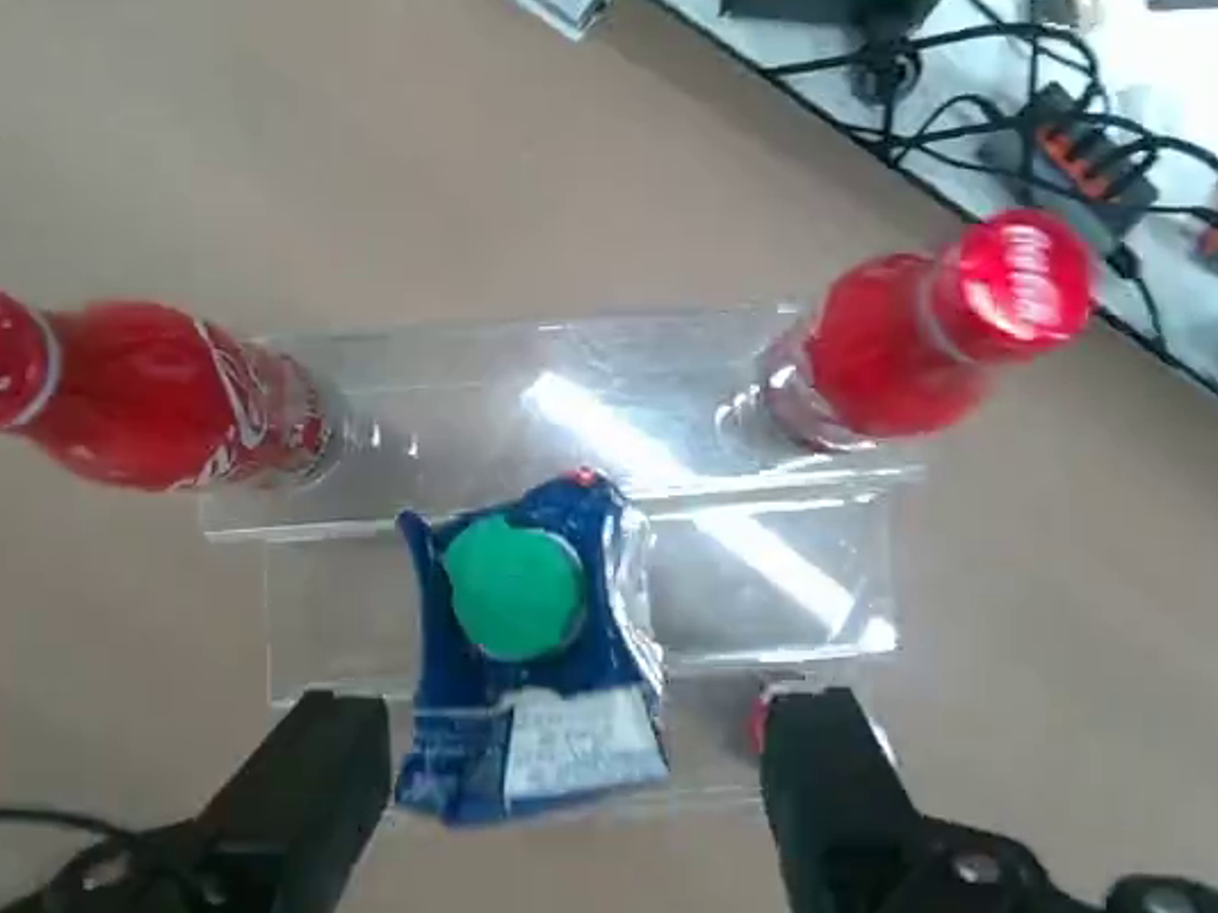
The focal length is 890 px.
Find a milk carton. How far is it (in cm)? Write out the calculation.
Position in the image: (525, 651)
Endpoints: (517, 501), (533, 816)
Span in pixels = √((533 - 517)² + (816 - 501)²) = 315 px
Actual span ≈ 7.6 cm
Depth = focal length · actual span / span in pixels = 890 · 7.6 / 315 = 21.5 cm
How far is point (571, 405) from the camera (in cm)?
35.2
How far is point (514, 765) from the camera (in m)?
0.206
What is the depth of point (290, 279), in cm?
49.9
